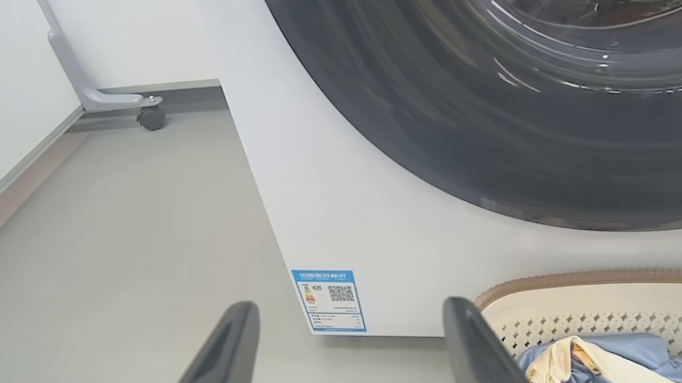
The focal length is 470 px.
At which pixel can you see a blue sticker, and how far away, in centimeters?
[329, 299], 45.9 centimeters

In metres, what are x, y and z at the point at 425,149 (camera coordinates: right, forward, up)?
(0.054, 0.312, 0.027)

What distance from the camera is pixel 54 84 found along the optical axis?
94.0 cm

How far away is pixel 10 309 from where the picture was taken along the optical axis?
2.095 feet

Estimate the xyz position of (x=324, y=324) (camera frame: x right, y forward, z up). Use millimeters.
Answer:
(-18, 482, -138)

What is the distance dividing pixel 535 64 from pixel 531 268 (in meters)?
0.193

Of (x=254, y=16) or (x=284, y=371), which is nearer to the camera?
(x=254, y=16)

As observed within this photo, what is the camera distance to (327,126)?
346 mm

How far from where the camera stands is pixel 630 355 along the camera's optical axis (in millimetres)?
394

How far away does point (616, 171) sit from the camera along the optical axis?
0.304 meters

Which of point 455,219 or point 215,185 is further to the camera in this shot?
point 215,185

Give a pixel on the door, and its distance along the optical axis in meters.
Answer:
[497, 153], 0.310 meters

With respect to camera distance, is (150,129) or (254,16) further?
(150,129)

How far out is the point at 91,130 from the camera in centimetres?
99.9

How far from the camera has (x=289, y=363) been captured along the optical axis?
50.7cm

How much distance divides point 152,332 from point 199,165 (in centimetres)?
34.9

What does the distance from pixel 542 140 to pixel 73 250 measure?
27.02 inches

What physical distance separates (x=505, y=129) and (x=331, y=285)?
0.734 ft

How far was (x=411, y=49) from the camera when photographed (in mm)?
285
